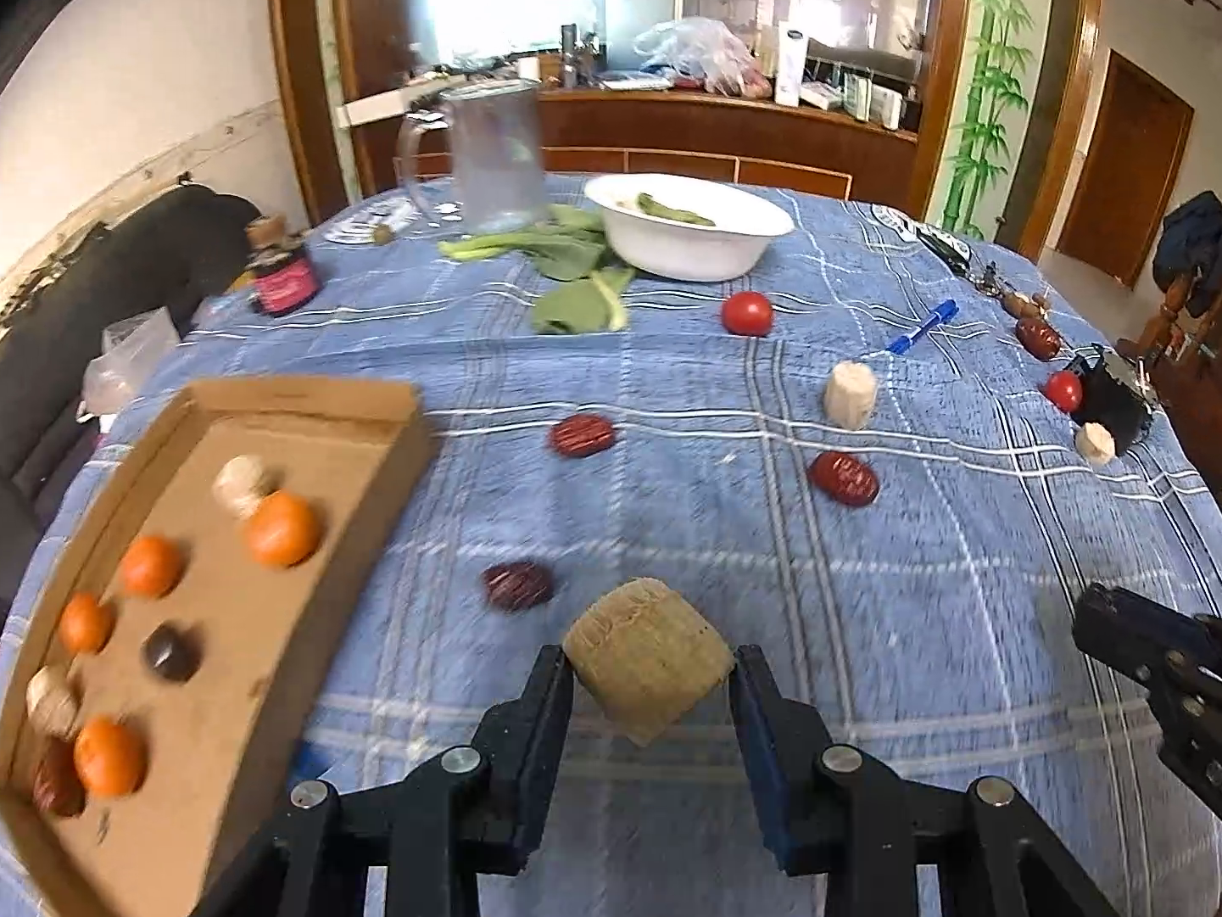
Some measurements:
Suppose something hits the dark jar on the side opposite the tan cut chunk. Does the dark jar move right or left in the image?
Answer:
right
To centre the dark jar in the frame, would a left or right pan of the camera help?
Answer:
left
